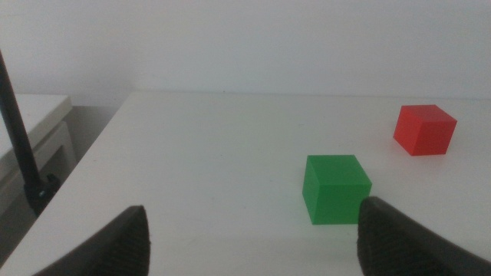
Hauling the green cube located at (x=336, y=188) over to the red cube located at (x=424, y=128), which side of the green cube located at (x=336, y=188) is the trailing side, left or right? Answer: Left
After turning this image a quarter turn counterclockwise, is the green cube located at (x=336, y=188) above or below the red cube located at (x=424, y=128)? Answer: Below
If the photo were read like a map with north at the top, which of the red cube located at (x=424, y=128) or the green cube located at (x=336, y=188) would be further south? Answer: The green cube
